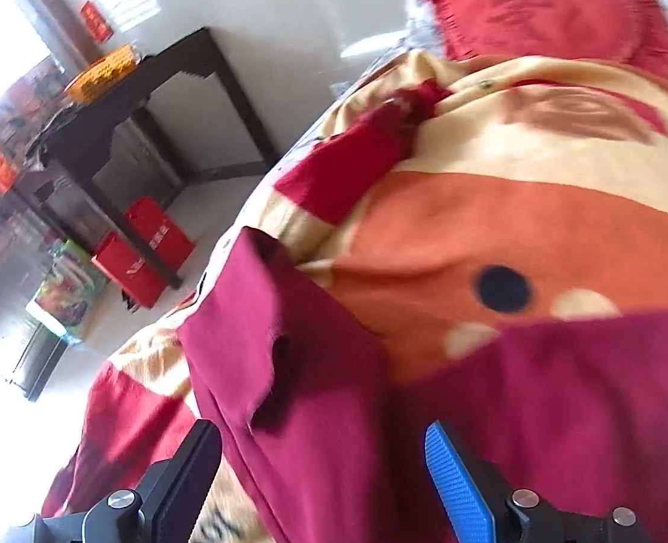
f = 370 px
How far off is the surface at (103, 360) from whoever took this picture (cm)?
134.3 centimetres
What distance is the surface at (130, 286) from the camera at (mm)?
1296 millimetres
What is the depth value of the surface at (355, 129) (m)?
0.268 metres
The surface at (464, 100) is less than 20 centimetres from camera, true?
no
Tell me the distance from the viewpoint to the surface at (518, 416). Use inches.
5.9 inches
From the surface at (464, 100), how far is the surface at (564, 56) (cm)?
28.5 centimetres
